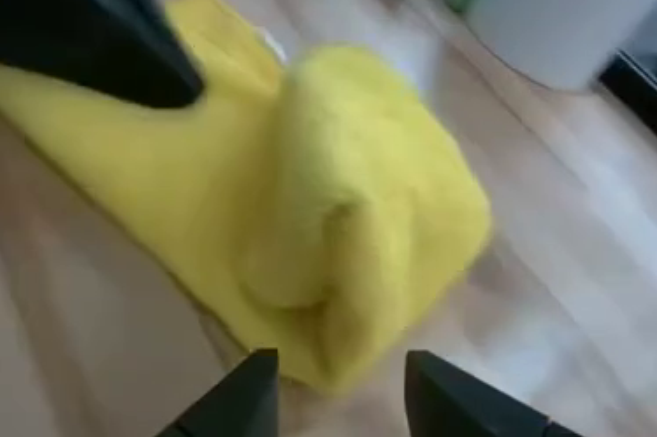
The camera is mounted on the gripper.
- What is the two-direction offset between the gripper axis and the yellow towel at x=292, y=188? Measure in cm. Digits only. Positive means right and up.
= (-1.3, 2.5)
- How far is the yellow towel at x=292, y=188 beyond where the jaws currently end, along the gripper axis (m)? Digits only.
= 0.050
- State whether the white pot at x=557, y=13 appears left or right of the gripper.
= right
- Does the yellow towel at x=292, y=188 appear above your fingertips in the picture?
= yes
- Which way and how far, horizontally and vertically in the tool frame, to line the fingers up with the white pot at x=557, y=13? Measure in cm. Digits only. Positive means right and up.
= (13.5, 8.3)
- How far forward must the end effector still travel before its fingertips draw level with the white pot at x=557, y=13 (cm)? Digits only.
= 26.3
